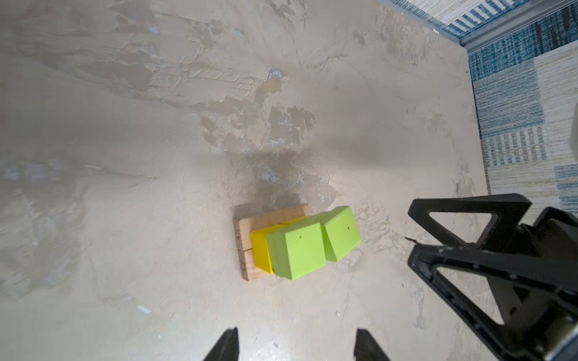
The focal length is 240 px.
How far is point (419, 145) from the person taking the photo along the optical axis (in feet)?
1.293

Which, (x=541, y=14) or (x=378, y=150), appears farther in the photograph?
(x=541, y=14)

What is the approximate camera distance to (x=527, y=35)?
1.612ft

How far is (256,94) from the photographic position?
244 millimetres

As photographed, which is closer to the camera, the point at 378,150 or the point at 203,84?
the point at 203,84

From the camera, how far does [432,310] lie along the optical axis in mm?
363

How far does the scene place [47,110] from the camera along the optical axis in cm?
16.3

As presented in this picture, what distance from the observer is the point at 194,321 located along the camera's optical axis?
193 millimetres

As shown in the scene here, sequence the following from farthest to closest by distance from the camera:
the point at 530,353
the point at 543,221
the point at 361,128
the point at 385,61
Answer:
the point at 385,61, the point at 361,128, the point at 543,221, the point at 530,353

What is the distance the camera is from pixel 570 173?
45.4cm

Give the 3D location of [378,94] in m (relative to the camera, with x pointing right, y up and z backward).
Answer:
(0.130, 0.117, -0.349)

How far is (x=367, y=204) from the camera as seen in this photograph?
0.312 metres

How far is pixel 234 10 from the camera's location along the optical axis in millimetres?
242

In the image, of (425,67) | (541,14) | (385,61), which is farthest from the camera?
(541,14)

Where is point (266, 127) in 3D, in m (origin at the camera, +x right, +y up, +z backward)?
(-0.022, 0.050, -0.246)

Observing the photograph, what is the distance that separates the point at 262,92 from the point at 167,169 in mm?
115

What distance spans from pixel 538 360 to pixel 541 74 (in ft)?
1.985

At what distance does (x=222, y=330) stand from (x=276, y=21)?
0.290 metres

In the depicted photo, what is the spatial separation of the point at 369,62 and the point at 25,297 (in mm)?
406

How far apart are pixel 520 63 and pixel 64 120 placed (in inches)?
29.74

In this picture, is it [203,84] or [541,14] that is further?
[541,14]

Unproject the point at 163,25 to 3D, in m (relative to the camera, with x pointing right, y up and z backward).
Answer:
(-0.104, 0.121, -0.206)

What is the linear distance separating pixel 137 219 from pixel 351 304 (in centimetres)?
23.4
